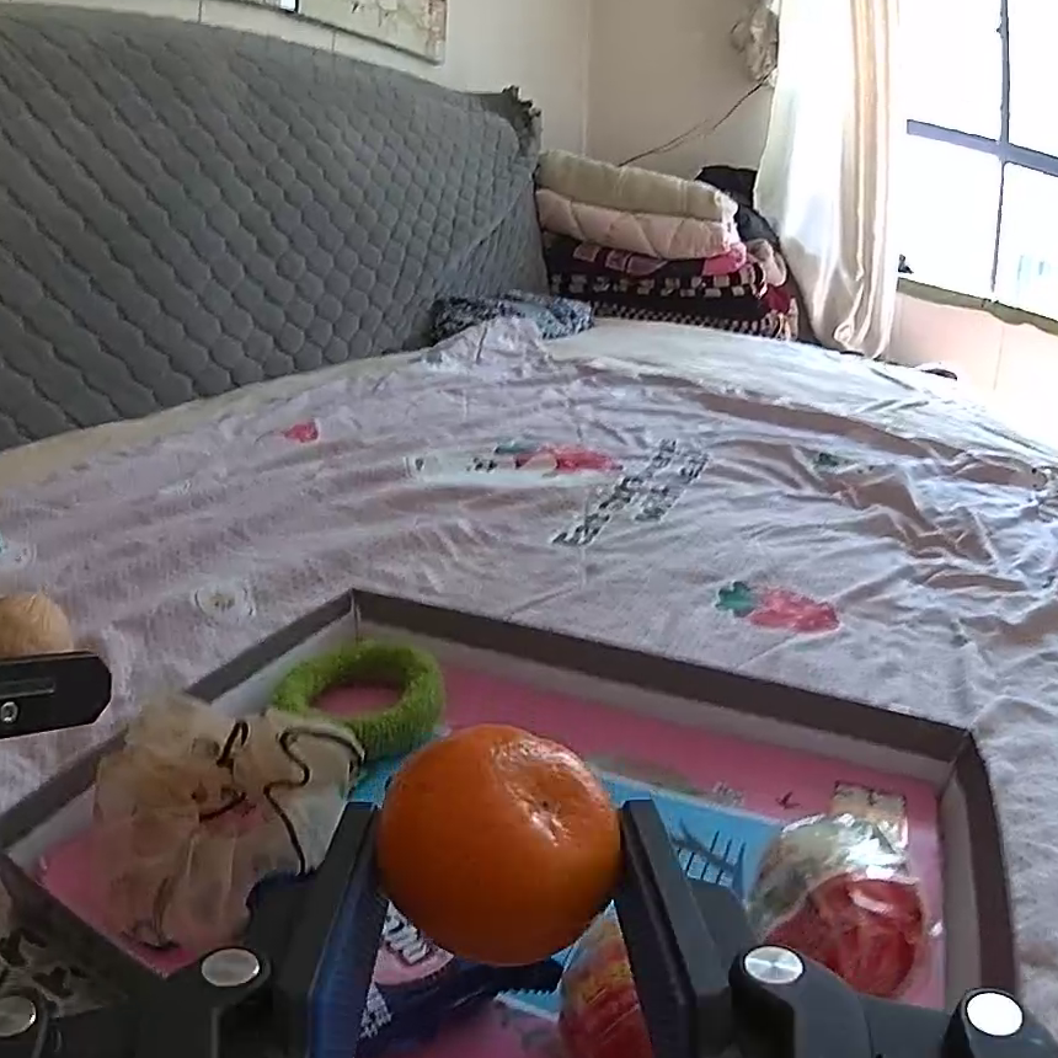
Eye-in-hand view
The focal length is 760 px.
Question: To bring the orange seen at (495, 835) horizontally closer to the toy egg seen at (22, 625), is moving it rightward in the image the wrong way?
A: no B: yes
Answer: B

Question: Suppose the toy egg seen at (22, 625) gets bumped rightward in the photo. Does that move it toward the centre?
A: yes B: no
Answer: A

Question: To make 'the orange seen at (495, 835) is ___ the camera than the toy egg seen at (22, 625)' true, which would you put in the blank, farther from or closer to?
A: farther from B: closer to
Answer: B

